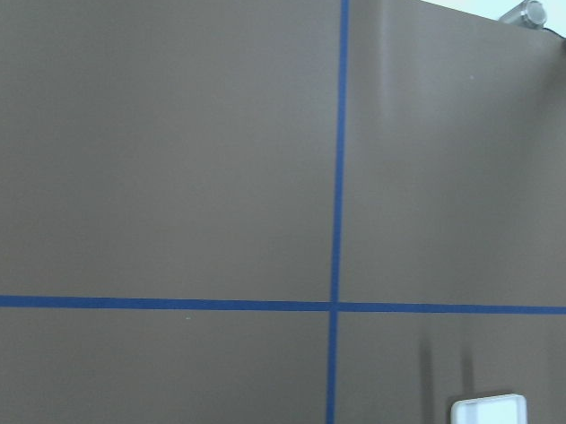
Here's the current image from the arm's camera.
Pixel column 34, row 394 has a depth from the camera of 14.5 in.
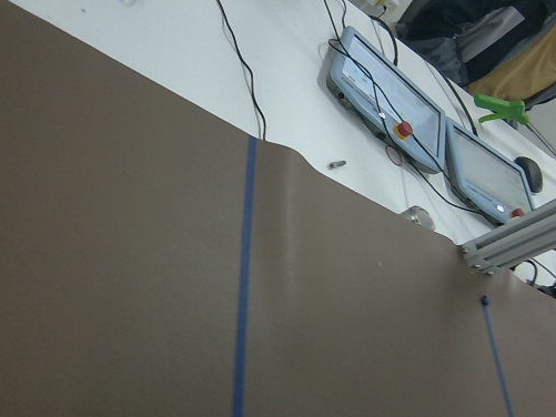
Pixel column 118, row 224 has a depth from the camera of 16.6 in.
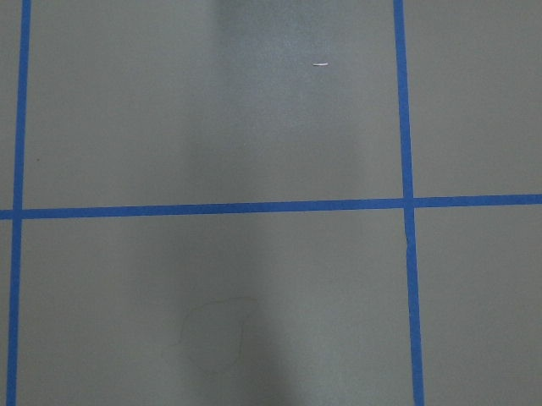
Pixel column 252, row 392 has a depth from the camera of 15.1 in.
